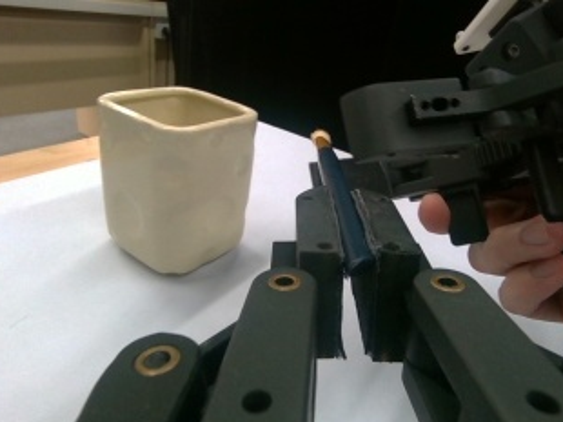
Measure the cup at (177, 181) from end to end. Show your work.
True span ≈ 13.7 cm
Edge pixels: (177, 88), (177, 273)
Span in pixels = 273 - 88 = 185 px
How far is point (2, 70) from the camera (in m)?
1.335
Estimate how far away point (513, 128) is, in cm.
12.9
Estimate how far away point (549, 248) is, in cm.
15.6
